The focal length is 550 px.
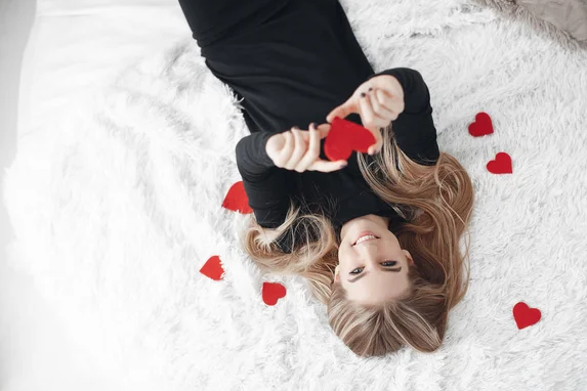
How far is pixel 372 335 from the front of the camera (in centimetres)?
118

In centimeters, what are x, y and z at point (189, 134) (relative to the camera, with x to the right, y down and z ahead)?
(-26, -15, 136)

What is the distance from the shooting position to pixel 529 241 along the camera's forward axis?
1.33m

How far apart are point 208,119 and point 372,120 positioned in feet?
1.72

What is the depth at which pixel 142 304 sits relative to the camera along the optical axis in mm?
1296

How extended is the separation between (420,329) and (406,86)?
1.70 feet

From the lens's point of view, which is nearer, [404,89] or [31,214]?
[404,89]

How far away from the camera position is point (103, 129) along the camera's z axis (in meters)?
1.35

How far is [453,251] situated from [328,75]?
0.52 meters

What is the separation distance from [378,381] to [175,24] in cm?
104

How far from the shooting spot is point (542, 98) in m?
1.38

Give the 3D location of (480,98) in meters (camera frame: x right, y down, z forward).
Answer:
(0.47, -0.24, 1.38)

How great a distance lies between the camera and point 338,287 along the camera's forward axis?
120 cm

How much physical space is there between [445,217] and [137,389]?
33.0 inches

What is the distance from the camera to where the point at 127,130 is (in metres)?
1.37

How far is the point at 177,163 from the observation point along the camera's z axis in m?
1.36

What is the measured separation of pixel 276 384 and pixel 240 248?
1.07ft

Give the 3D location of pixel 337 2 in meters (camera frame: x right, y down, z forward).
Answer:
(0.11, -0.50, 1.42)

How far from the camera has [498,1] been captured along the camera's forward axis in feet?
4.52

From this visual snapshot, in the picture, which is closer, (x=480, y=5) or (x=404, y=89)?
(x=404, y=89)
